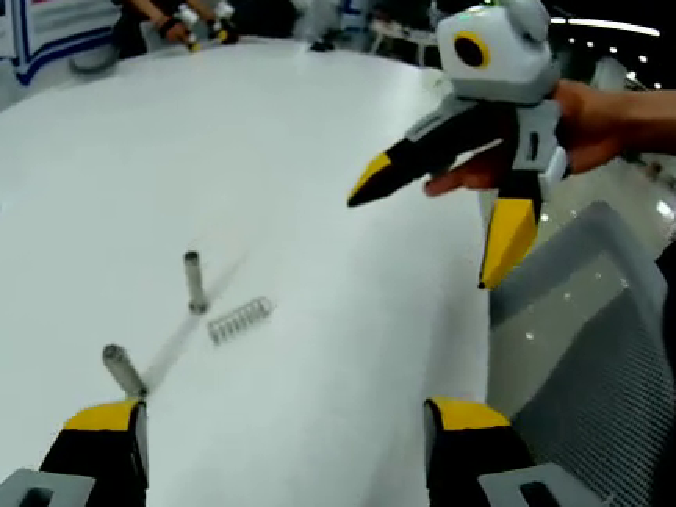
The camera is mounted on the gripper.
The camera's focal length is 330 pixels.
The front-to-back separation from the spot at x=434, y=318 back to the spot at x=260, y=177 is four inches.
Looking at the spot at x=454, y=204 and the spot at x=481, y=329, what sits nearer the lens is the spot at x=481, y=329.
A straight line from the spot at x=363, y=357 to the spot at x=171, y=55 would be forty-eight inches long.
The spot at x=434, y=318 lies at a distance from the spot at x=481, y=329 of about two inches.
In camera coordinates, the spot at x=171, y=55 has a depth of thirty-seven inches.
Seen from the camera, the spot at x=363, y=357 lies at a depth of ten inches.
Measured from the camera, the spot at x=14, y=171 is thirteen inches away.
